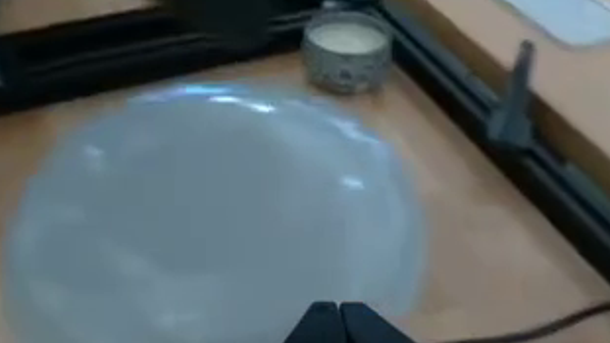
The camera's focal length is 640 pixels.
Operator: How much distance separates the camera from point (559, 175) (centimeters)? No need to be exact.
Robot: 39 centimeters
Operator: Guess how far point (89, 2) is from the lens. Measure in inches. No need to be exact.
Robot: 22 inches
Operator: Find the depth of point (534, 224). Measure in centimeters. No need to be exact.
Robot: 38 centimeters
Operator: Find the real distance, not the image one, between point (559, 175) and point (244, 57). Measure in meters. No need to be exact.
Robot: 0.24 meters
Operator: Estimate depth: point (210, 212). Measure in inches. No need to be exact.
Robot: 6 inches
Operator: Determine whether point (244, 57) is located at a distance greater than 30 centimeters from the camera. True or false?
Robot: True
